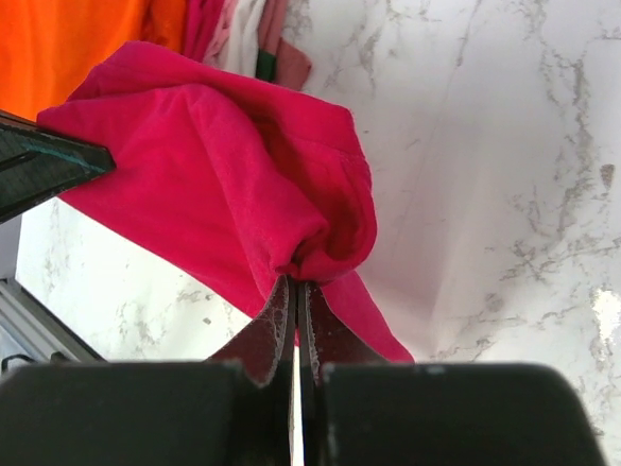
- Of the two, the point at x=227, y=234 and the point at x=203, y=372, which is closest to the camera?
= point at x=203, y=372
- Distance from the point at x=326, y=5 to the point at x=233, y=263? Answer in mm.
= 269
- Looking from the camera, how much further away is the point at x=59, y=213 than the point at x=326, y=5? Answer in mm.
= 239
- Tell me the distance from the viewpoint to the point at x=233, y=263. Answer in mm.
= 177
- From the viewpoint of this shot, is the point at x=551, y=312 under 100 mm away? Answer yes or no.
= No
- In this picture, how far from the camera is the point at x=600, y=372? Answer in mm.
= 262
